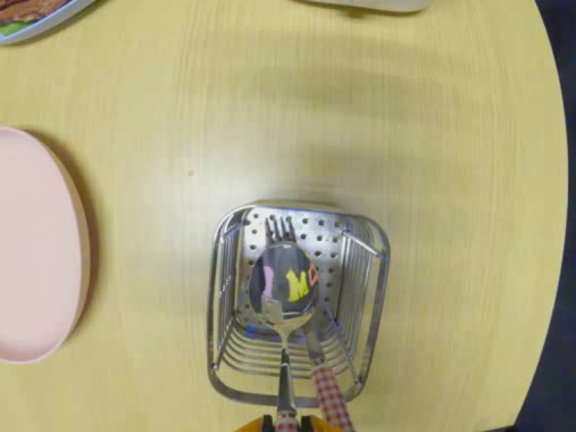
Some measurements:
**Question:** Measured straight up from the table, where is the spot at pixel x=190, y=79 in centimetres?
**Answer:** 0.0 cm

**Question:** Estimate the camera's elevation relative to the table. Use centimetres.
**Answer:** 25.4 cm

